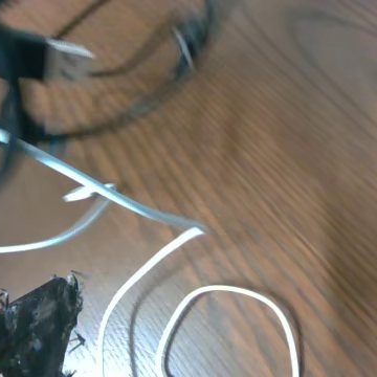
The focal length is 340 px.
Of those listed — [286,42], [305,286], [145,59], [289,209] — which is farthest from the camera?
[145,59]

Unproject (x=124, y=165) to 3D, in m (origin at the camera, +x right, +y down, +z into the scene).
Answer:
(-0.057, -0.021, 0.313)

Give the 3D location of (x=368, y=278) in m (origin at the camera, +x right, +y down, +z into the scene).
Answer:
(0.126, 0.064, 0.227)

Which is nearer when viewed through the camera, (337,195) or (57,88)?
(337,195)

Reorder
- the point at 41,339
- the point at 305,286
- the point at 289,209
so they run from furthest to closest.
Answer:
1. the point at 289,209
2. the point at 305,286
3. the point at 41,339

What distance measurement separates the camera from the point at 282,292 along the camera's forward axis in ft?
0.781

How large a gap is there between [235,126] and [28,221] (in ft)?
0.663

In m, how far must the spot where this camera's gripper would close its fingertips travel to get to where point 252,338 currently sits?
0.158

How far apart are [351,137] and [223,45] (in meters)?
0.159

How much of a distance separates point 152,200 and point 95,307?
9.4 centimetres

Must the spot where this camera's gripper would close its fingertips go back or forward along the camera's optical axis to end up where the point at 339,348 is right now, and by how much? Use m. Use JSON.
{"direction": "forward", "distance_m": 0.121}

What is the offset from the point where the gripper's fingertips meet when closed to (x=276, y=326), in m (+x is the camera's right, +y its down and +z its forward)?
(0.051, 0.061, 0.137)

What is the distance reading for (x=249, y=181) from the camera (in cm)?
27.7

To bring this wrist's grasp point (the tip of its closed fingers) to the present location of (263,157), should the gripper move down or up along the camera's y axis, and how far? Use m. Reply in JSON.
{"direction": "up", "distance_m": 0.060}

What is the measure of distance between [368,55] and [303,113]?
87 mm

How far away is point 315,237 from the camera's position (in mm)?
247

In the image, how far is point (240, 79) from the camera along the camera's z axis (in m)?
0.319

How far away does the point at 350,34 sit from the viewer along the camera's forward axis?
0.308 m

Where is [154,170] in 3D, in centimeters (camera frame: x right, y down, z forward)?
(-2.9, -1.6, 30.3)

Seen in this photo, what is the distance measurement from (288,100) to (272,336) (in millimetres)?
197

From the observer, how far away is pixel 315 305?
22.9 cm

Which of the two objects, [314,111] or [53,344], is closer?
[53,344]

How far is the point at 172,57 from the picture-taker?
1.148 feet

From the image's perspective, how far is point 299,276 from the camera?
23.9 centimetres

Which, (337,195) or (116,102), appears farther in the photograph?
(116,102)

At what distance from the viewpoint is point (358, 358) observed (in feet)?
0.691

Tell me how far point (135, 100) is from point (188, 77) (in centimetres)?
5.6
